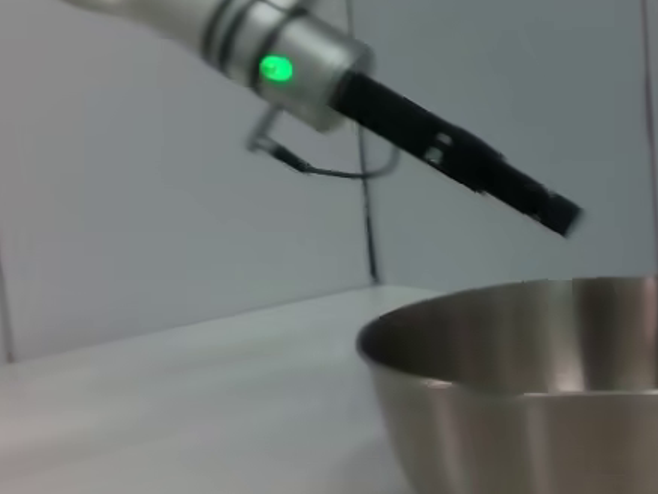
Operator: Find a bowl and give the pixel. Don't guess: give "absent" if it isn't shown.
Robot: column 621, row 419
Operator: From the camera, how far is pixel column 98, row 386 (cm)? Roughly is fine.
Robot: 74 centimeters.
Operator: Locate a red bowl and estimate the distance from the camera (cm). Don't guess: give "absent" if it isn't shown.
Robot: absent
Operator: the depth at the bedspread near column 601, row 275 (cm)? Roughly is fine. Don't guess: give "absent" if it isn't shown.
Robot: absent
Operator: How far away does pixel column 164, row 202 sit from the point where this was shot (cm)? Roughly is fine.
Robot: 92 centimeters.
